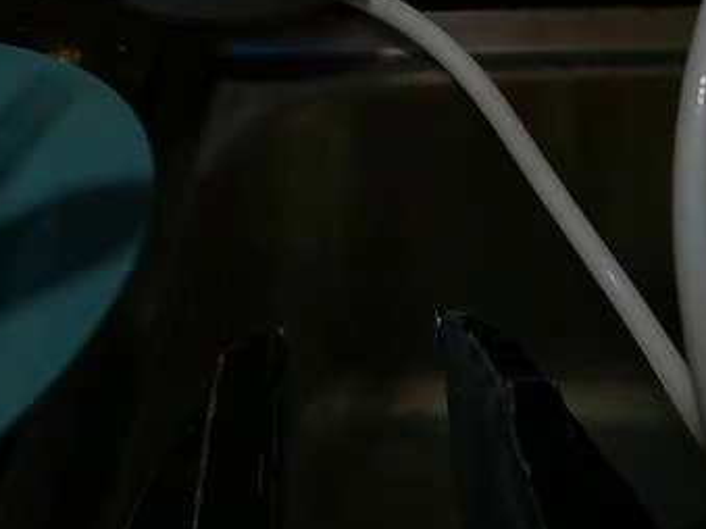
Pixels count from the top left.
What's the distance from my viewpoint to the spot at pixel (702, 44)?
Looks like 221 millimeters.
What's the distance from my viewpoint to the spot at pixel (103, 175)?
Looks like 200 millimeters.
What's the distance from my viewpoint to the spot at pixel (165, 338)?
Looks like 252 millimeters.
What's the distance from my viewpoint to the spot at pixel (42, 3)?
Looks like 337 millimeters.
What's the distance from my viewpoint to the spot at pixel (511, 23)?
Looks like 353 millimeters.
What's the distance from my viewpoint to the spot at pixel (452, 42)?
Looks like 337 millimeters.
